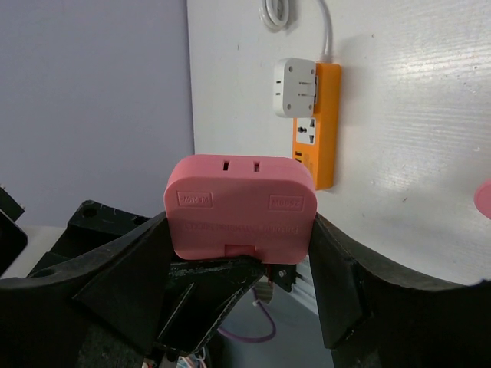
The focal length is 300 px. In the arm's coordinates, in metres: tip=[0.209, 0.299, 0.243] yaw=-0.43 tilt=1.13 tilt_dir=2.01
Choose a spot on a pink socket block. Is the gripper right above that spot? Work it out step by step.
Pink socket block: at (232, 206)
Where the gripper would land: (468, 168)
Gap right in the image ≈ 0.015 m, ignoring height (the point only appears left of the landing spot because of the viewpoint)
Gap up in the image ≈ 0.013 m, ignoring height (the point only appears below the landing spot because of the viewpoint)
Image right, in the arm's axes = (cos(yaw), sin(yaw)) = (cos(-0.43), sin(-0.43)) = (0.909, -0.417)
Image up, in the arm's axes = (-sin(yaw), cos(yaw)) = (0.417, 0.909)
Move = gap right · image right + gap up · image up = 0.015 · (0.909, -0.417) + 0.013 · (0.417, 0.909) = (0.019, 0.006) m
Goal = tip + move = (0.209, 0.299) + (0.019, 0.006) = (0.228, 0.305) m
Length of the move = √(0.019² + 0.006²) = 0.01992 m
Lined up (within 0.02 m)? 0.01992 < 0.02, so yes
